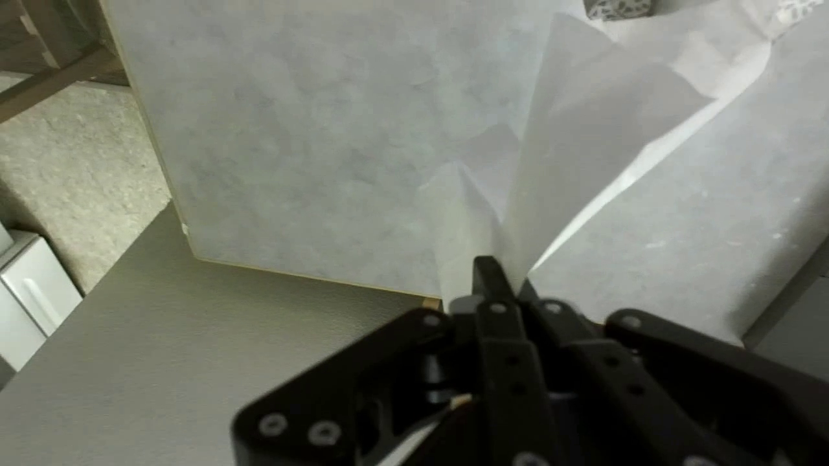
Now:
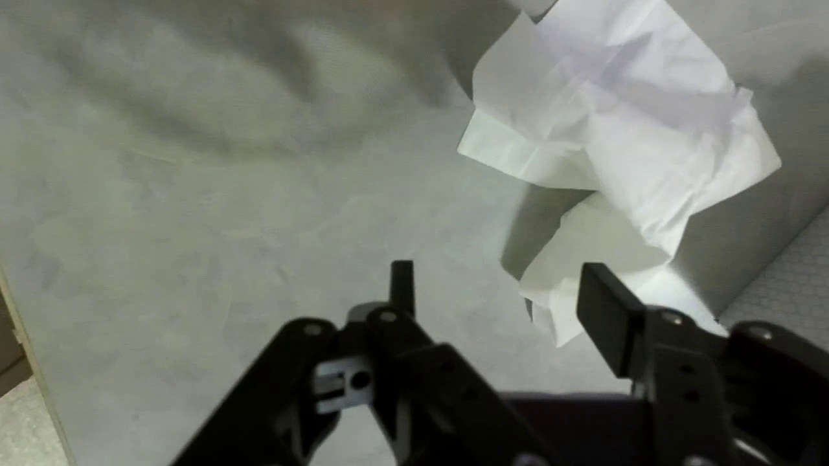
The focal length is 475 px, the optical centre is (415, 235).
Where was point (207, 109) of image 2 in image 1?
out of view
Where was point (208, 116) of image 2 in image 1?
out of view
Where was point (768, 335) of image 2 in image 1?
on the gripper
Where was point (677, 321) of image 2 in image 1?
on the gripper
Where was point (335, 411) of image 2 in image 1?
on the gripper
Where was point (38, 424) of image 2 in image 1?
[99, 170]
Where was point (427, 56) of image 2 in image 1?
out of view
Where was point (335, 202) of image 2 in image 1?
out of view
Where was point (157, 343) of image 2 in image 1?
out of view
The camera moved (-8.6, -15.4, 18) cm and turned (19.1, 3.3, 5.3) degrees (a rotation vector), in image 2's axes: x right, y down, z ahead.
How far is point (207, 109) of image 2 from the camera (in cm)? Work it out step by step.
In image 1: out of view, so can't triangulate
Depth by eye: about 28.3 cm
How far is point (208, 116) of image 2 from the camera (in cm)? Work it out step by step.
In image 1: out of view, so can't triangulate
Depth by eye: about 28.5 cm
